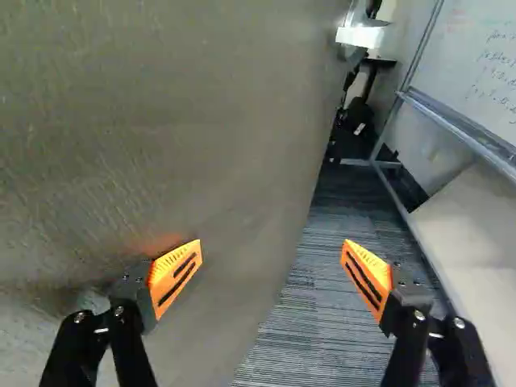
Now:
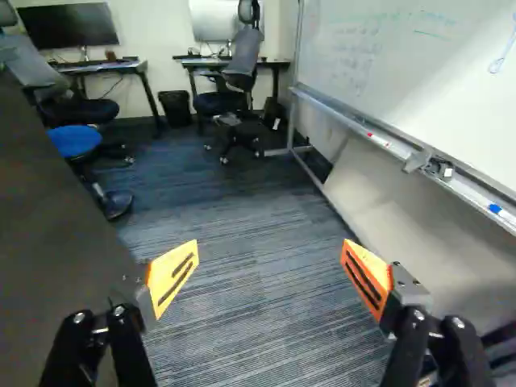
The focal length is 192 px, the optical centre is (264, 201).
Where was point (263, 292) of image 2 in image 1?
[316, 324]
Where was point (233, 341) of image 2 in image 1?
[275, 369]
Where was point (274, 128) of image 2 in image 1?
[356, 133]
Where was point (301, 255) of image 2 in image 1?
hidden
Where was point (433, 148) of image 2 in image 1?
out of view
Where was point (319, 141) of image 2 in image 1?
[413, 160]
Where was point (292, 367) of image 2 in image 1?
out of view
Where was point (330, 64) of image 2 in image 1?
[470, 73]
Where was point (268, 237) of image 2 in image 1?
[332, 260]
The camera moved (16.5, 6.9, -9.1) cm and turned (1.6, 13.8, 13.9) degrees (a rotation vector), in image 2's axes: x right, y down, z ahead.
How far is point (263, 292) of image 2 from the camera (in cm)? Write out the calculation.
Match in image 1: (316, 324)
Lens distortion: small
Corrected for the turn = (316, 324) rotated by (-1.6, -13.8, -13.9) degrees = (297, 315)
Disparity in x = 297 - 263 = 34 px
Pixels from centre = 297 - 264 = 33 px
Depth = (focal length * move right - pixels from centre * move ahead) / disparity = (192 * 16.5 - 33 * (-9.1)) / 34 = (3168 - (-300.3)) / 34 = 3468.3 / 34 = 102.0 cm
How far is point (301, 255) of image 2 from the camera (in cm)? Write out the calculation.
Match in image 1: hidden, so can't triangulate
Estimated depth ~ 116.9 cm
